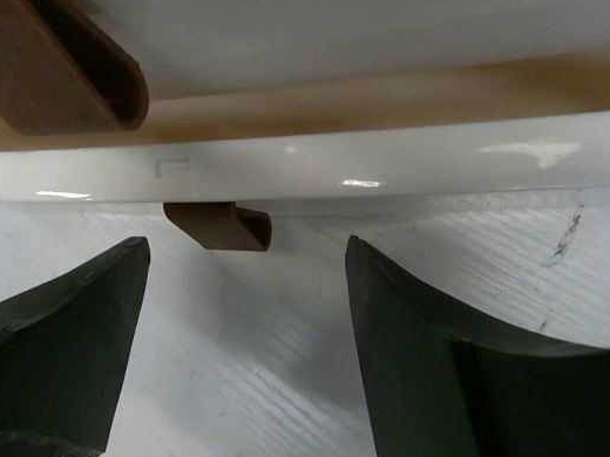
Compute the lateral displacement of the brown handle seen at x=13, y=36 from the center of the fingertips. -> 1 inch left, approximately.
